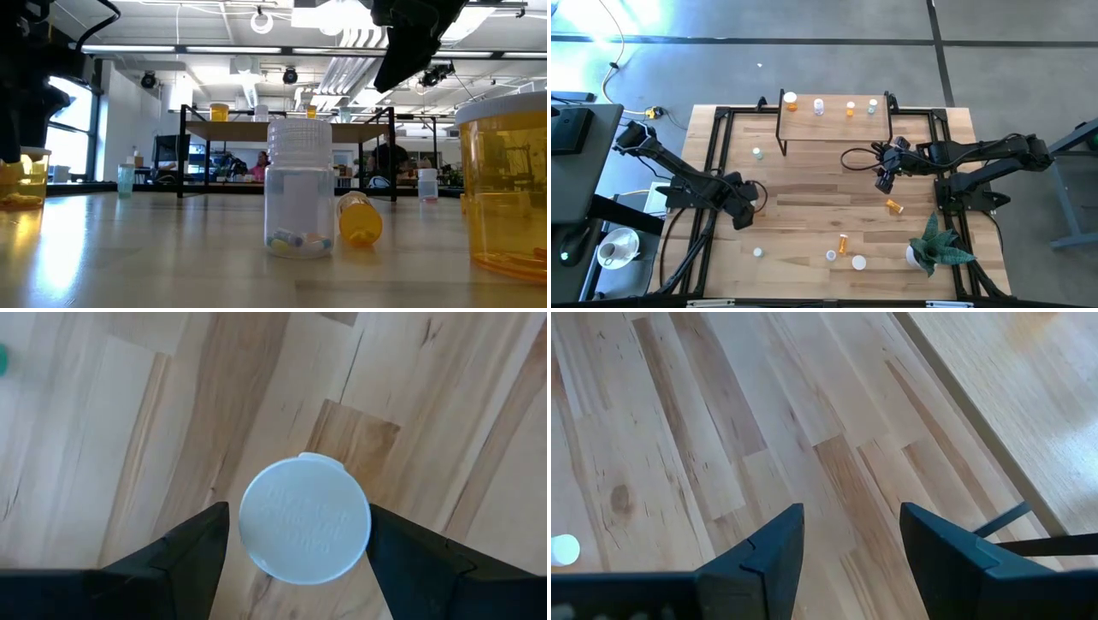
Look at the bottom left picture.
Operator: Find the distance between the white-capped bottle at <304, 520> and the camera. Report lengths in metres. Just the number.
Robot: 0.091
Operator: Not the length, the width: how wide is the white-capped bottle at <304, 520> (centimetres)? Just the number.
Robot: 4.3
